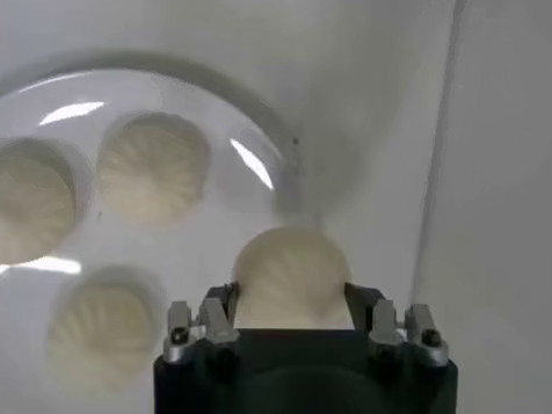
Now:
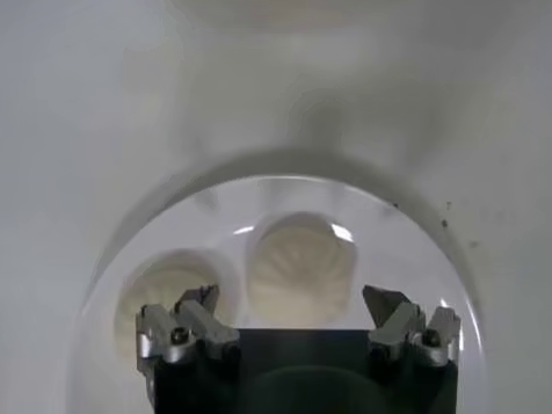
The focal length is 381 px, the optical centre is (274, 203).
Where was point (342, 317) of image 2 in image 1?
[191, 212]
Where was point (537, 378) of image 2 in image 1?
[361, 281]
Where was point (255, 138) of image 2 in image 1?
[118, 36]
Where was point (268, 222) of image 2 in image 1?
[124, 118]
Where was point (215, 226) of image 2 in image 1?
[67, 116]
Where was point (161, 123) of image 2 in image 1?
[13, 4]
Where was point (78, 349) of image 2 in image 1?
out of view
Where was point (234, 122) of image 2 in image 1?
[96, 16]
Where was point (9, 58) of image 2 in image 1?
out of view
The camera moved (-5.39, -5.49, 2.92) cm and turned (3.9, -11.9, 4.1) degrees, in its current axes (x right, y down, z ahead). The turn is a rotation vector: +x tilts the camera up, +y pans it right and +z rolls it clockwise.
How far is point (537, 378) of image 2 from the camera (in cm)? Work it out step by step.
In image 1: (361, 281)
Lens distortion: small
Corrected for the turn = (361, 281) rotated by (-3.9, 11.9, -4.1) degrees = (459, 305)
Shift in x = 459 − 537 = -78 px
Pixels from centre = 459 − 274 = 185 px
Depth = (focal length × move right − pixels from centre × move ahead) ÷ shift = (381 × (-5.39) − 185 × 2.92) ÷ (-78) = (-2053.59 − 540.2) ÷ (-78) = -2593.79 ÷ (-78) = 33.3 cm
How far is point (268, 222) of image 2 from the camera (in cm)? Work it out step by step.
In image 1: (124, 118)
Lens distortion: small
Corrected for the turn = (124, 118) rotated by (-3.9, 11.9, -4.1) degrees = (206, 156)
Shift in y = 156 − 222 = -66 px
Pixels from centre = 156 − 203 = -47 px
Depth = (focal length × move down − pixels from centre × move ahead) ÷ shift = (381 × (-5.49) − (-47) × 2.92) ÷ (-66) = (-2091.69 − (-137.24)) ÷ (-66) = -1954.45 ÷ (-66) = 29.6 cm
